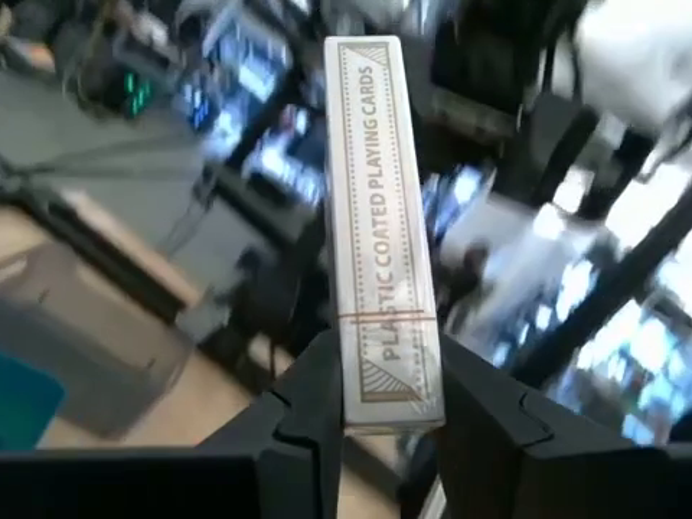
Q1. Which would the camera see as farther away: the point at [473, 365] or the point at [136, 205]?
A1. The point at [136, 205] sits farther back.

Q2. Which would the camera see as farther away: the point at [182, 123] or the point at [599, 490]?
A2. The point at [182, 123] sits farther back.

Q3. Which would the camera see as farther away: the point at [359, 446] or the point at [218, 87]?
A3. The point at [218, 87] sits farther back.

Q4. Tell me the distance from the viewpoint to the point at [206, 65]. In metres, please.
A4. It's about 4.52 m away.

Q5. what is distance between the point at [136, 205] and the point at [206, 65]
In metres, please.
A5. It's about 2.11 m.

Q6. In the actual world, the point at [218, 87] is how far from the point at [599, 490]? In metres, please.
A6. 4.97 m or so.

